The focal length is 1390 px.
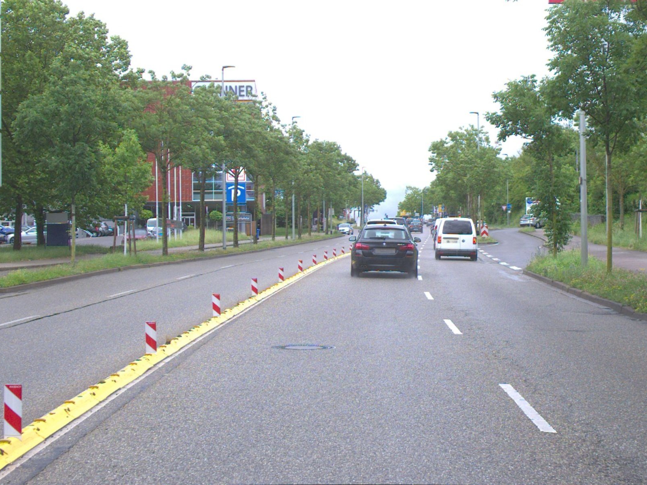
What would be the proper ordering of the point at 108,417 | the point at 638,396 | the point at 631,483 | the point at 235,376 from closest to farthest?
the point at 631,483 < the point at 108,417 < the point at 638,396 < the point at 235,376

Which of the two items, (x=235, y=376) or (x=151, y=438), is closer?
(x=151, y=438)

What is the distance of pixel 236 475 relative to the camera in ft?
27.4

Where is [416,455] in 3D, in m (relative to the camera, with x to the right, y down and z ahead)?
(0.61, 1.39, 9.10)

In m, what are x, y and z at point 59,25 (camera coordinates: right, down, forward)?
(-12.72, -10.40, 66.96)

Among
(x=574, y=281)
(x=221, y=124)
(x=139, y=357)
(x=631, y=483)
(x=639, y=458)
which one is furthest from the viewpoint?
(x=221, y=124)

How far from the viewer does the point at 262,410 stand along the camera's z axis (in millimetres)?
11032

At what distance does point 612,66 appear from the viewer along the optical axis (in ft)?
103

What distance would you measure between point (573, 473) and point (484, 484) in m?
0.66

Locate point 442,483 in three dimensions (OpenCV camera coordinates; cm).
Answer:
(70, 140, 809)

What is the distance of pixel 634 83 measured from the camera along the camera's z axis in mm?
30599

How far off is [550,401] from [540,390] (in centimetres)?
84

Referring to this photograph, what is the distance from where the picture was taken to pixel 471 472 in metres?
8.48

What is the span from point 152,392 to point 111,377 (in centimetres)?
139

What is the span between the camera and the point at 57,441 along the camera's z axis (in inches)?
370

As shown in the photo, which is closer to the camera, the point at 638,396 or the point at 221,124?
the point at 638,396

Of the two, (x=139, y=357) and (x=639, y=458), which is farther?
(x=139, y=357)

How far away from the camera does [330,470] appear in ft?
28.2

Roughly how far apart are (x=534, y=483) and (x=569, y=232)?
34715mm

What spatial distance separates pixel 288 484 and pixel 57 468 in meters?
1.65

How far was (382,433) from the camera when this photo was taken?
1011 centimetres

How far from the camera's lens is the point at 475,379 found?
13377mm

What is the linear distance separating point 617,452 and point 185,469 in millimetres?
2980
